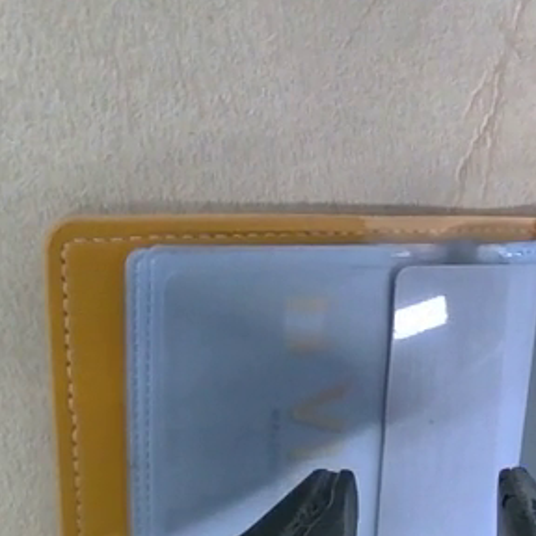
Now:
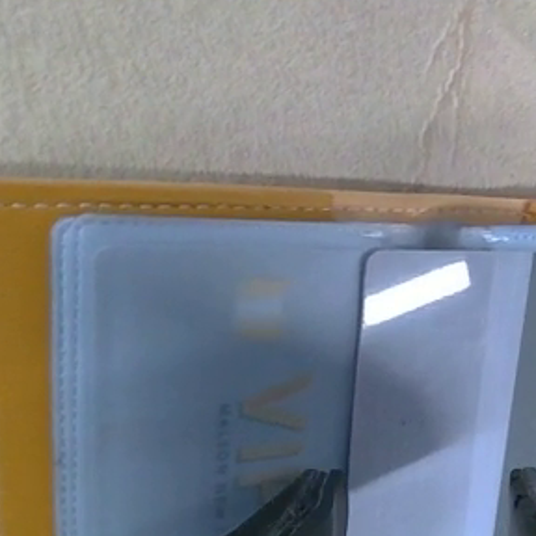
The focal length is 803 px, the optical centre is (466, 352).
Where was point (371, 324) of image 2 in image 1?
[400, 334]
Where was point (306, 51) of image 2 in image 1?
[364, 93]
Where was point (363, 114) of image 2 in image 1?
[409, 149]
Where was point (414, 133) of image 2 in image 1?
[451, 168]
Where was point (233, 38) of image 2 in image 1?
[304, 79]
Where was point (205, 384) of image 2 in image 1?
[262, 381]
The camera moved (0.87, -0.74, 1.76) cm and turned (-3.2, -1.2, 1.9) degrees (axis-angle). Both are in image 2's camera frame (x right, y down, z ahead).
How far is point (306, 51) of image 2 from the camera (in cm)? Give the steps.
Match in image 1: (364, 93)
Lens distortion: small
With the camera's turn undone = (364, 93) rotated by (3.2, 1.2, -1.9) degrees = (370, 47)
Parallax in x = 370 − 306 = 64 px
Pixels from centre = 370 − 466 = -96 px
Depth = (focal length × move right − pixels from centre × move ahead) ÷ parallax = (803 × 0.87 − (-96) × 1.76) ÷ 64 = (698.61 − (-168.96)) ÷ 64 = 867.57 ÷ 64 = 13.6 cm
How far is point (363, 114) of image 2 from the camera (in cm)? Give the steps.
Match in image 1: (409, 149)
Lens distortion: small
With the camera's turn undone = (409, 149) rotated by (3.2, 1.2, -1.9) degrees = (418, 103)
Parallax in x = 418 − 363 = 55 px
Pixels from centre = 418 − 466 = -48 px
Depth = (focal length × move right − pixels from centre × move ahead) ÷ parallax = (803 × 0.87 − (-48) × 1.76) ÷ 55 = (698.61 − (-84.48)) ÷ 55 = 783.09 ÷ 55 = 14.2 cm
